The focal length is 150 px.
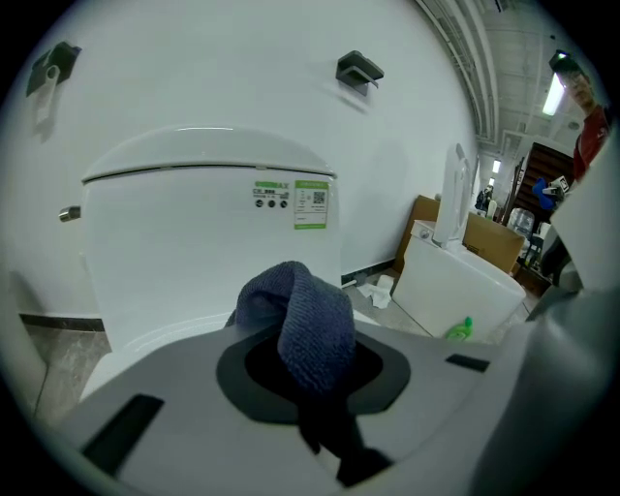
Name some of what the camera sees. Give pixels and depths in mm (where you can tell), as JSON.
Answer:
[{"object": "cloth", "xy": [301, 324]}, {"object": "tank", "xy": [194, 243], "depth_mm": 150}]

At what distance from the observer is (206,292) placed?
169 mm

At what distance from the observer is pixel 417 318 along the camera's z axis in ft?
2.21

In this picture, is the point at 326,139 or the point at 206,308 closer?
the point at 206,308

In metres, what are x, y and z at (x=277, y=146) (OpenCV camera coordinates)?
(-0.043, -0.129, 0.167)

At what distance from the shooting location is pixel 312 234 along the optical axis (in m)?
0.23

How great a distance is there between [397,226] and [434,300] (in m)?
0.57

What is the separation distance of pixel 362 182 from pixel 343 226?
22.9 cm

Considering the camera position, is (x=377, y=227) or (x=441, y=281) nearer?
(x=441, y=281)

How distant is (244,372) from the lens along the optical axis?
4.1cm

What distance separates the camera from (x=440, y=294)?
0.56 meters

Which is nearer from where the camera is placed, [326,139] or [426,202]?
[326,139]

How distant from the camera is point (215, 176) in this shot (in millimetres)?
144

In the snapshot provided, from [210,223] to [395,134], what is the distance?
918 mm

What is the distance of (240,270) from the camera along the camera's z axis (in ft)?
0.62

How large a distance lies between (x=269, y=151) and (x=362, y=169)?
57.2cm

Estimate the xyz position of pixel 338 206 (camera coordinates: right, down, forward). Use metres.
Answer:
(0.046, -0.063, 0.231)

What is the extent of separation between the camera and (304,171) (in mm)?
192
